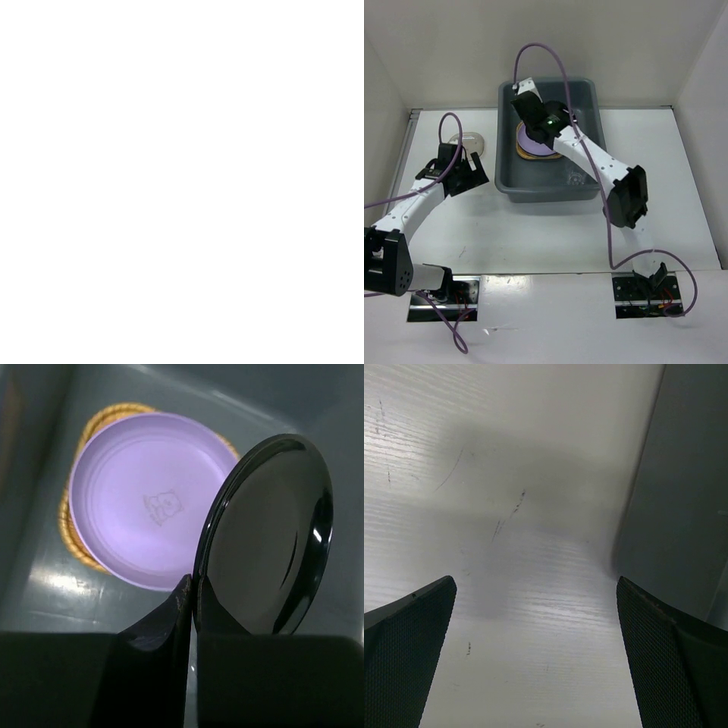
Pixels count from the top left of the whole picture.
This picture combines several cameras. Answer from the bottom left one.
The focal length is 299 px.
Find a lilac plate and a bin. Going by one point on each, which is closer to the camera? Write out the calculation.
Lilac plate: pixel (148, 501), depth ≈ 33.8 cm
Bin: pixel (322, 394), depth ≈ 37.5 cm
Compare the depths: 33.8 < 37.5
Answer: lilac plate
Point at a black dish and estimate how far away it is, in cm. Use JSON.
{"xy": [269, 534], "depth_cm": 17.3}
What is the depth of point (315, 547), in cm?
19.9
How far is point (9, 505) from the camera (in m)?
0.258
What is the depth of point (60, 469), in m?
0.326
